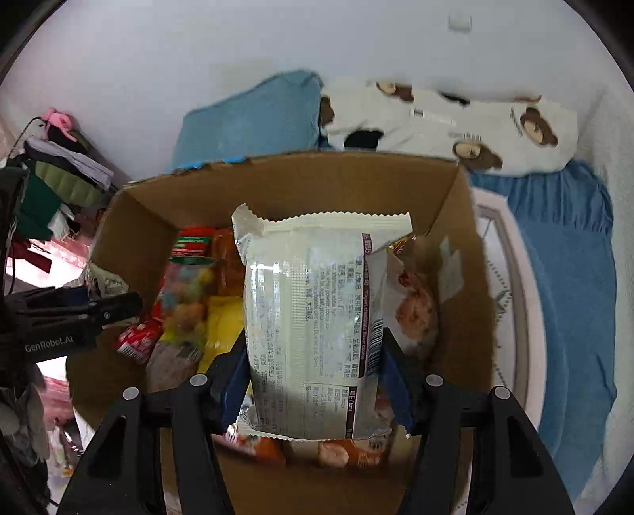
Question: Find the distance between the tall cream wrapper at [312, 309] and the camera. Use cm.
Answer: About 8.9 centimetres.

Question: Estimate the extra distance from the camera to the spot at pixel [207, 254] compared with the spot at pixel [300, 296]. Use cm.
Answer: About 17.2 centimetres.

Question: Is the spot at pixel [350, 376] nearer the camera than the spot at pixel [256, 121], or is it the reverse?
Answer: The spot at pixel [350, 376].

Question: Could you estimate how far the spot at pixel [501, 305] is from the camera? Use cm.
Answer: About 19.5 centimetres.

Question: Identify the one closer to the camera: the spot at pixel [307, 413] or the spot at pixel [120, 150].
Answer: The spot at pixel [307, 413].

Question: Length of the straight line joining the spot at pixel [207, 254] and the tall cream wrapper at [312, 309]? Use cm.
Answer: About 21.3 centimetres.

